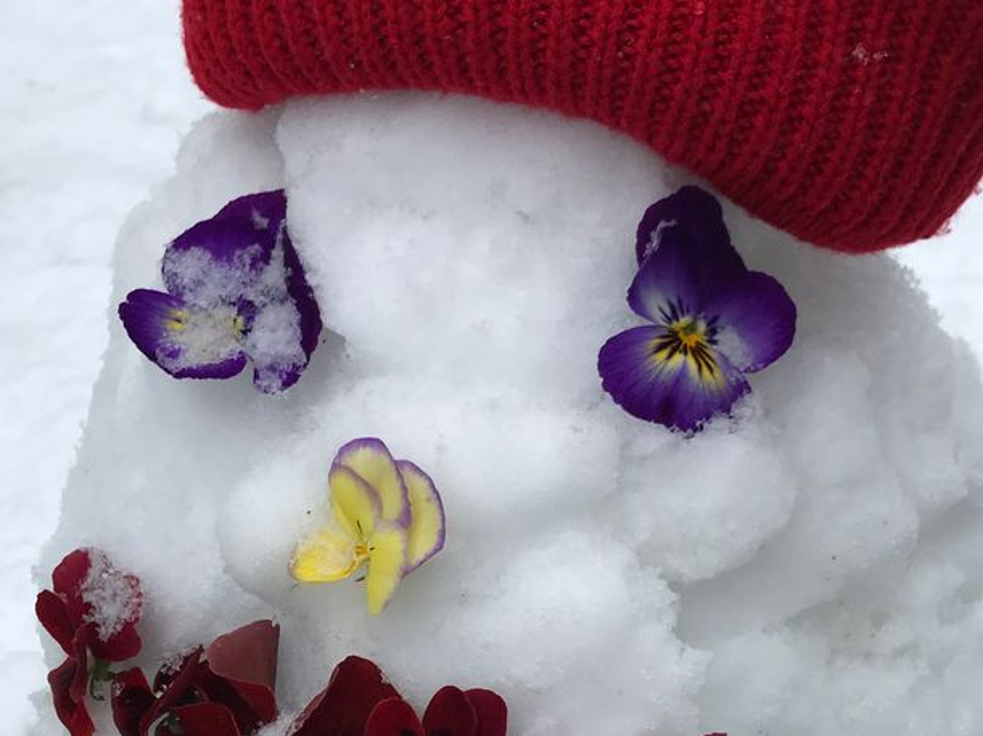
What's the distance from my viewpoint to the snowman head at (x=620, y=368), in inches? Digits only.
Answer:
21.9
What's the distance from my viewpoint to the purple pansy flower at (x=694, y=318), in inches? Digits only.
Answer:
22.2
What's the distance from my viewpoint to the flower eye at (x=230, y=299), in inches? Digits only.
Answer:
22.7
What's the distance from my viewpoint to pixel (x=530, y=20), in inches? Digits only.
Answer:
21.4
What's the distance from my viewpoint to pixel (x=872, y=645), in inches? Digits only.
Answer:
24.2
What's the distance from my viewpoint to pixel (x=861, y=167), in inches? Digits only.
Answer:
22.2
